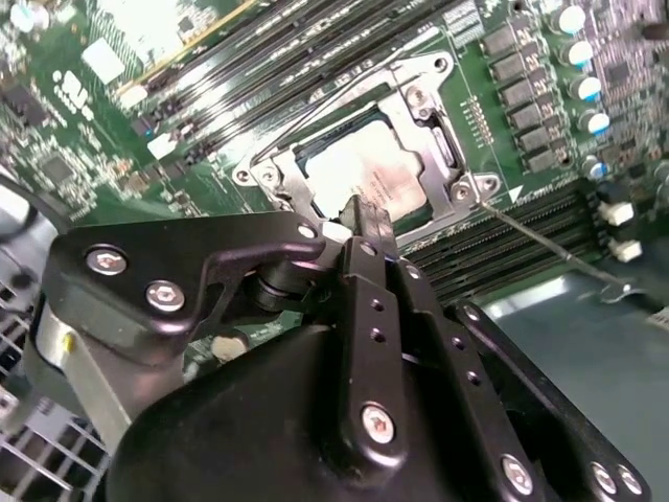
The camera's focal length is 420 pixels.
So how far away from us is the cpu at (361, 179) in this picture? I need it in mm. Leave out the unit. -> 176
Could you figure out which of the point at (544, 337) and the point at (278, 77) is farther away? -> point at (544, 337)
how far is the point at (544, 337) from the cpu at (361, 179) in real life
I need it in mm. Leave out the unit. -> 110
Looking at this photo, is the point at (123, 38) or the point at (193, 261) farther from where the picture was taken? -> point at (123, 38)
